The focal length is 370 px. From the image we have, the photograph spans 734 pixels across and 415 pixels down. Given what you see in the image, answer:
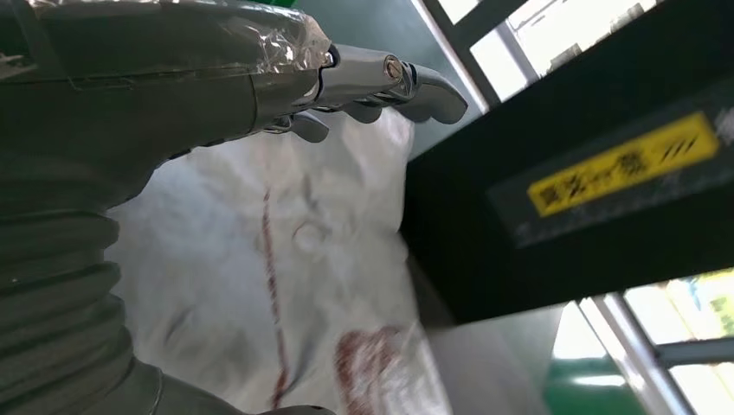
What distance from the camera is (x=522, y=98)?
207 mm
